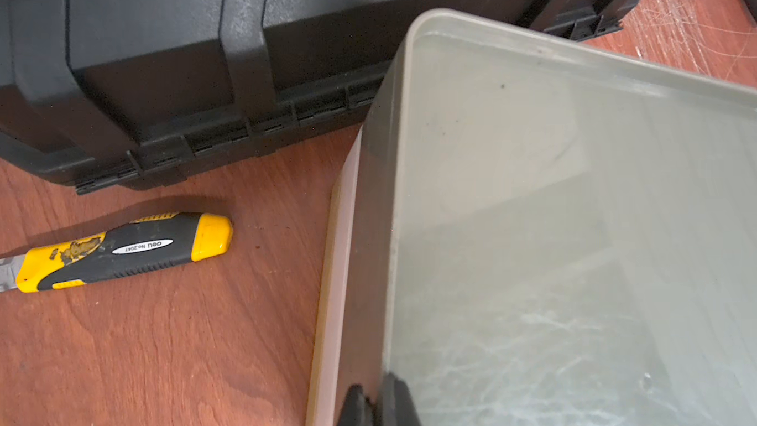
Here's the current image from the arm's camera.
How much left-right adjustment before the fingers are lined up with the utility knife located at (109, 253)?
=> 18.3 cm to the left
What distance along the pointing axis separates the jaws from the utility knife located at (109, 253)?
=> 14.3 cm
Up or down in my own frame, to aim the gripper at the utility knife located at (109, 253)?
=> down
